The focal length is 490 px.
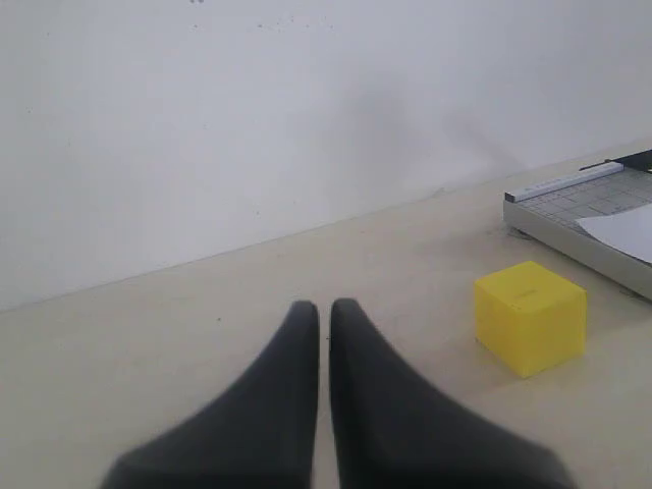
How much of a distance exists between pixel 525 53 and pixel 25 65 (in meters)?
0.642

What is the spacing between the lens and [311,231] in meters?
0.692

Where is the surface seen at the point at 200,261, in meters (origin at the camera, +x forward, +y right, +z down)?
(0.656, -0.159, 0.052)

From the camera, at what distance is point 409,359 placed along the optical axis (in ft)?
1.407

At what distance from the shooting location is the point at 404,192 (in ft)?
2.428

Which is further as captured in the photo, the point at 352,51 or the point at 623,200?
the point at 352,51

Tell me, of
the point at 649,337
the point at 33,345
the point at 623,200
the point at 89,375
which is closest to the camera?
the point at 649,337

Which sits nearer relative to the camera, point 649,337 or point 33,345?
point 649,337

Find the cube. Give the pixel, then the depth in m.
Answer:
(530, 318), 0.373 m

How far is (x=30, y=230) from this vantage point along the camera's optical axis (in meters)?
0.614

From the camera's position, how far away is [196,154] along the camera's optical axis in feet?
2.079

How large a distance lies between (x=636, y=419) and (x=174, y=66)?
56.4cm

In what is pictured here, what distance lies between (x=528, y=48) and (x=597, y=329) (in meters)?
0.442

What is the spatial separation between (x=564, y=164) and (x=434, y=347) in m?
0.498

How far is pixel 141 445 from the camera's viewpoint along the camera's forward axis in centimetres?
37.8

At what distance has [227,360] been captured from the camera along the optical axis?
0.462 m

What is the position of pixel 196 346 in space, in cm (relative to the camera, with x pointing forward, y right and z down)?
(48.7, -12.1, 12.3)

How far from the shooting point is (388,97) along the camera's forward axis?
2.218 ft
